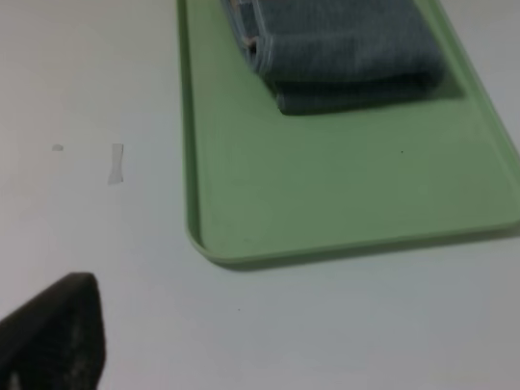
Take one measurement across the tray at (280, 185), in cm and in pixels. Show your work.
True size ~ 26.7 cm
Edges: (183, 114), (482, 87)
Size in the image = sqrt((482 - 183)**2 + (114 - 87)**2) = 300 px
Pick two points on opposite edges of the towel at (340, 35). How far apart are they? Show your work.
True size ~ 17.1 cm
Edges: (239, 46), (427, 26)
Size in the image = sqrt((427 - 239)**2 + (46 - 26)**2) = 189 px
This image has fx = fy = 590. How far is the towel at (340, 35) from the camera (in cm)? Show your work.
Depth = focal length * true size / size in the image = 590 * 17.1 / 189 = 53.4 cm
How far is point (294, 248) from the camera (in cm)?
42.5
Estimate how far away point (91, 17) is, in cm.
57.3
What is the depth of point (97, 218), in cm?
43.6
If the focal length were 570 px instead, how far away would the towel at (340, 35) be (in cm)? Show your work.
Depth = focal length * true size / size in the image = 570 * 17.1 / 189 = 51.6 cm
